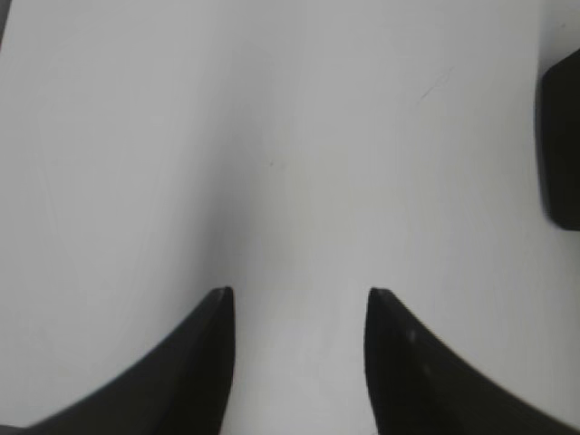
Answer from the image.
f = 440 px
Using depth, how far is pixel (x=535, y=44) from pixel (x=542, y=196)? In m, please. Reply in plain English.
Somewhere around 0.127 m.
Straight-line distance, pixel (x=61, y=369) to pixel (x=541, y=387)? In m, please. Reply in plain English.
0.350 m or so.
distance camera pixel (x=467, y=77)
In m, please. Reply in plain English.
I'd say 0.366 m.
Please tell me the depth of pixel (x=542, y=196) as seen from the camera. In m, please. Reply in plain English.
I'd estimate 0.345 m.
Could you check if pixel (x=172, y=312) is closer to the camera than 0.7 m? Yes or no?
Yes.
